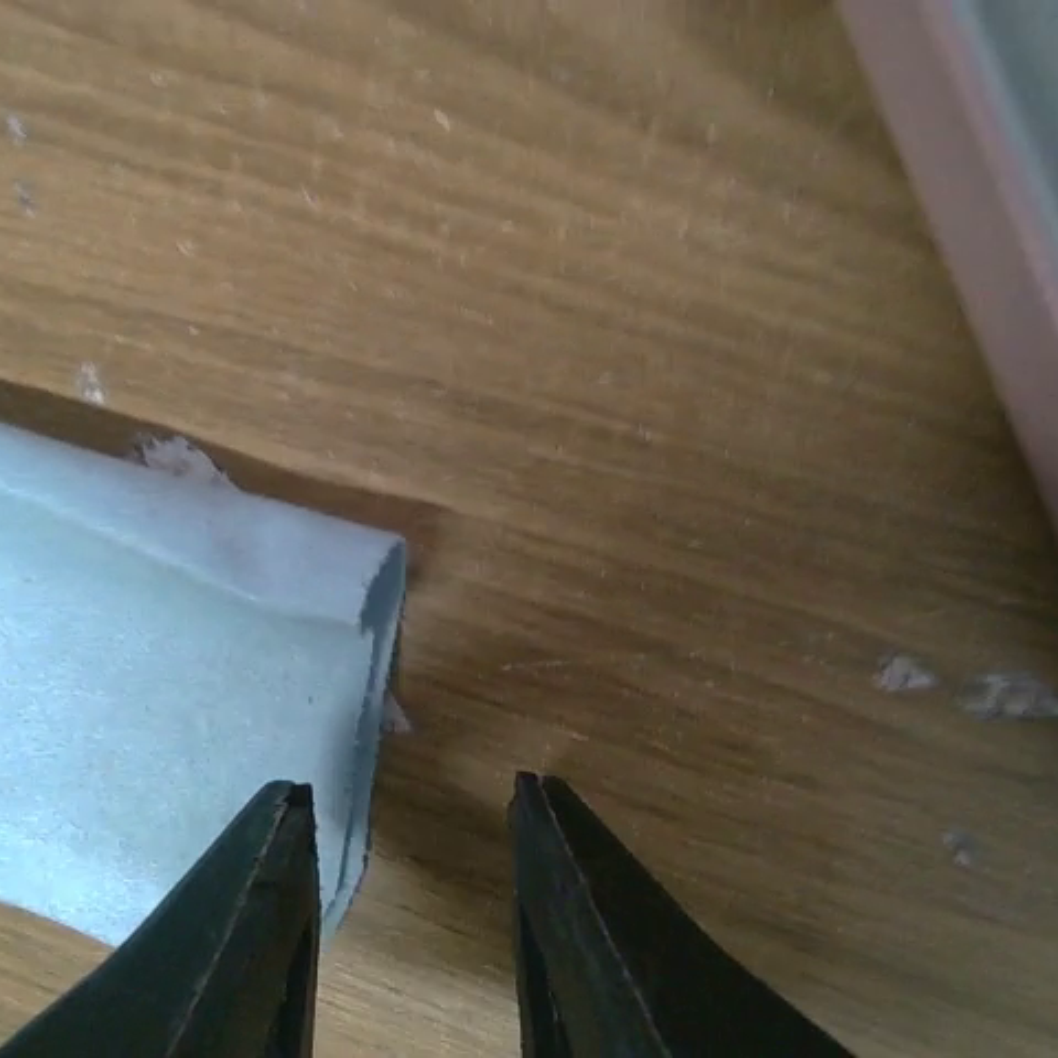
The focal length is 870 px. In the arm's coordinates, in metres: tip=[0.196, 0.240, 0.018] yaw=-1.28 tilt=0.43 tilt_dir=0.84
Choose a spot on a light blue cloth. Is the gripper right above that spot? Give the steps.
Light blue cloth: at (16, 660)
Spot straight below the gripper: (428, 801)
Gap right in the image ≈ -0.054 m
Gap up in the image ≈ 0.015 m
Image right, in the arm's axes = (cos(yaw), sin(yaw)) = (cos(-1.28), sin(-1.28)) = (0.287, -0.958)
Image up, in the arm's axes = (-sin(yaw), cos(yaw)) = (0.958, 0.287)
Move = gap right * image right + gap up * image up = -0.054 * (0.287, -0.958) + 0.015 * (0.958, 0.287) = (-0.001, 0.056) m
Target = tip + move = (0.196, 0.240) + (-0.001, 0.056) = (0.195, 0.296) m
Length of the move = sqrt((-0.001)^2 + 0.056^2) = 0.056 m
Lined up (within 0.02 m)? 0.056 >= 0.02, so no
